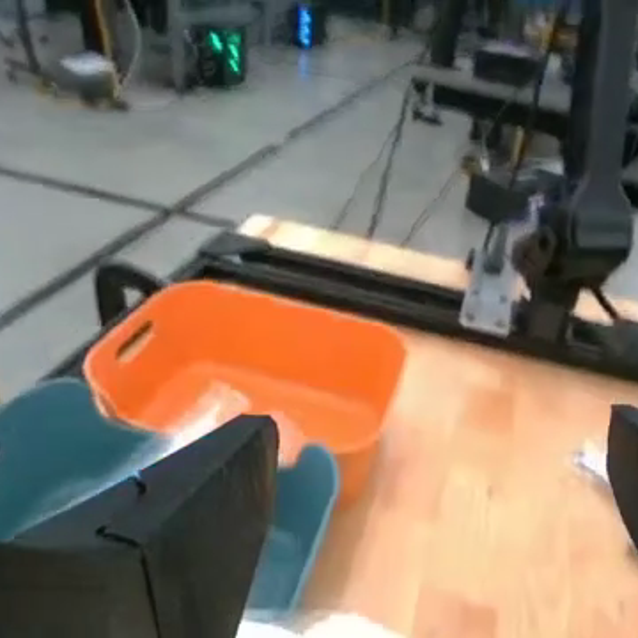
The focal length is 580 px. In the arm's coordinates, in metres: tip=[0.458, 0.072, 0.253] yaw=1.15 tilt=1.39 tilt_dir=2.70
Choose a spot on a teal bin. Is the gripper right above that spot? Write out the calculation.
Teal bin: at (46, 452)
Going straight down, the gripper lands: below the image
Offset right in the image: about -0.200 m
Offset up in the image: about 0.179 m
Image right, in the arm's axes = (cos(yaw), sin(yaw)) = (cos(1.15), sin(1.15)) = (0.408, 0.913)
Image up, in the arm's axes = (-sin(yaw), cos(yaw)) = (-0.913, 0.408)
Move = offset right * image right + offset up * image up = -0.200 * (0.408, 0.913) + 0.179 * (-0.913, 0.408) = (-0.245, -0.110) m
Target = tip + move = (0.458, 0.072) + (-0.245, -0.110) = (0.213, -0.038) m
Length of the move = sqrt((-0.245)^2 + (-0.110)^2) = 0.269 m
Lined up (within 0.02 m)? 0.269 >= 0.02, so no
